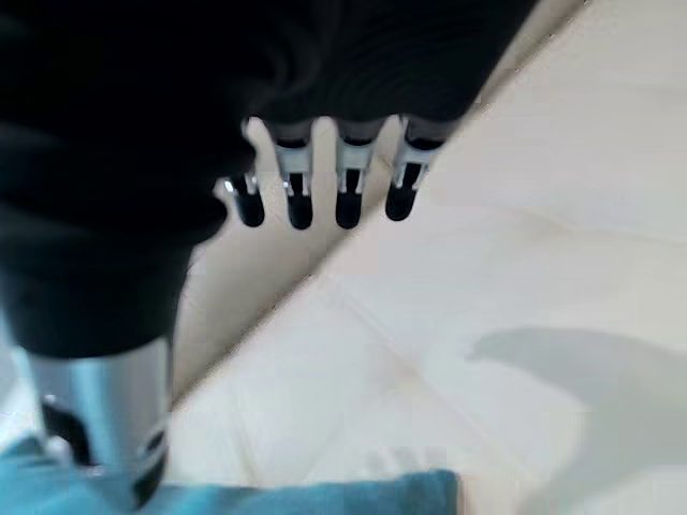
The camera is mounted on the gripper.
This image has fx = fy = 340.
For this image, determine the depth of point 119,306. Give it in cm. 6.2 cm.
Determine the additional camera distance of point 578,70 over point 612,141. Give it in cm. 9.6 cm.
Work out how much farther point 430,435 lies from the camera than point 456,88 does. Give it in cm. 28.1 cm.
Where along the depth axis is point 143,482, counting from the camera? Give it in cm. 9.6 cm.
